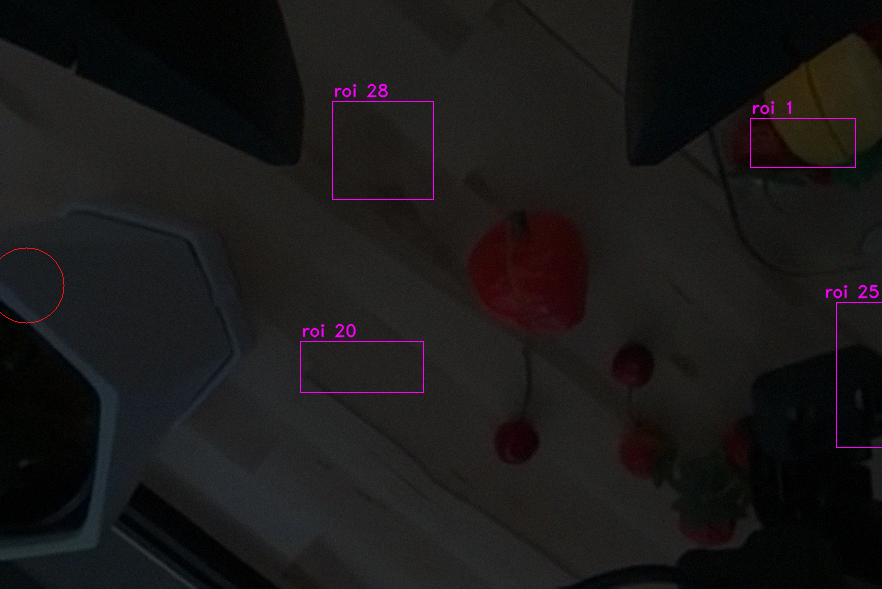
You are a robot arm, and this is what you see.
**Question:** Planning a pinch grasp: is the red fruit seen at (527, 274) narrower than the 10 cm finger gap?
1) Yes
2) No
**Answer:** 1)

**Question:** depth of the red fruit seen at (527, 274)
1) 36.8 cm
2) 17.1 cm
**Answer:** 1)

